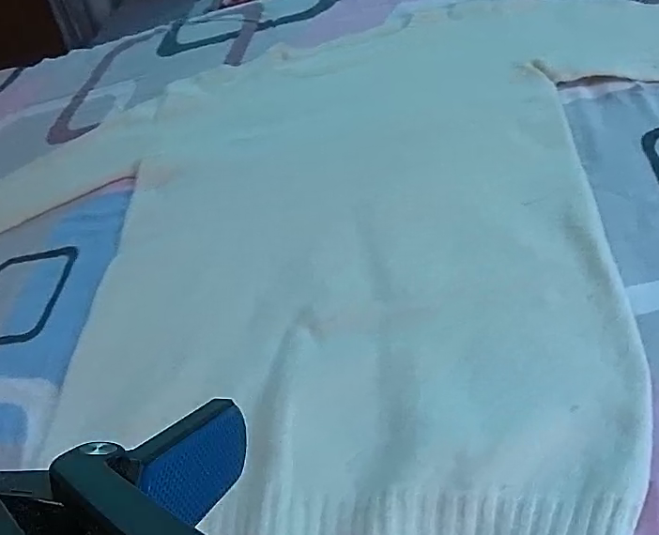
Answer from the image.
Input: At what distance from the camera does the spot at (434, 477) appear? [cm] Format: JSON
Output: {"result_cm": 31.9}
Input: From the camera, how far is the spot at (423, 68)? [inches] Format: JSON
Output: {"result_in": 24.1}
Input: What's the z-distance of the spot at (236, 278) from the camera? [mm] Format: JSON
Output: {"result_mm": 484}
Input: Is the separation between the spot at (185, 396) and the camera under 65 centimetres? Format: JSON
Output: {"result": true}
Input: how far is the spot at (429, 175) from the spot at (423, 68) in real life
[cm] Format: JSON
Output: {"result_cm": 16.0}
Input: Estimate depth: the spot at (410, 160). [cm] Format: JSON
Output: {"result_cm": 51.8}
